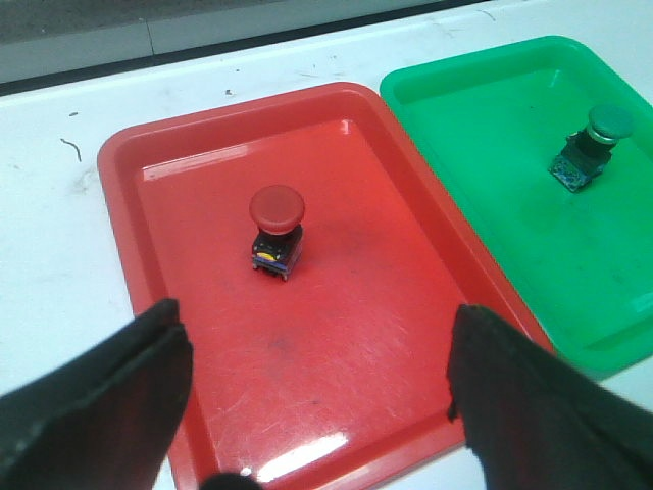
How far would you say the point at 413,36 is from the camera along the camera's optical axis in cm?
60.1

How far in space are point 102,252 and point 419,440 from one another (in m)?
0.273

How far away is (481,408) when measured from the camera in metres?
0.098

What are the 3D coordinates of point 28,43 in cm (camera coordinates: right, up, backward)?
(-27.3, 16.3, -45.9)

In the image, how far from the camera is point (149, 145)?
438 millimetres

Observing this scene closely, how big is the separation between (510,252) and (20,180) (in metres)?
0.423

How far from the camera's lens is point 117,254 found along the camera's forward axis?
0.399 m

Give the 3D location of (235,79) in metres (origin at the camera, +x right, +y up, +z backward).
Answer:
(-0.097, 0.151, -0.530)

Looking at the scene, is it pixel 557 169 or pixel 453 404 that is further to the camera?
pixel 557 169

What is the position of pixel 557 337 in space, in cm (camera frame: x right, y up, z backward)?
(16.4, -8.2, -35.9)

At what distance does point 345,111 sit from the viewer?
49.9 centimetres

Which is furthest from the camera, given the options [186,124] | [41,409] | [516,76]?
[516,76]

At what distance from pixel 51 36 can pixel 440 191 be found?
0.379m

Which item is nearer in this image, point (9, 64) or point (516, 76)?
point (9, 64)

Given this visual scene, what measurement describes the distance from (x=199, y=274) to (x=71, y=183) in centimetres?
14.7

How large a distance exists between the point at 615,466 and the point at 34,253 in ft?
1.382

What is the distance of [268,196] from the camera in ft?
1.133

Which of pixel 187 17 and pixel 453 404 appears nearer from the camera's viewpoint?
pixel 453 404

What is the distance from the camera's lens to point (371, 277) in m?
0.402

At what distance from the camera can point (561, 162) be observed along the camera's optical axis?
0.472 meters

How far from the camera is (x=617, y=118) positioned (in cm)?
45.5

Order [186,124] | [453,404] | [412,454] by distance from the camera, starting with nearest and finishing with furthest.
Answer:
[412,454], [453,404], [186,124]

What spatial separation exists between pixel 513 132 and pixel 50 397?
515 millimetres
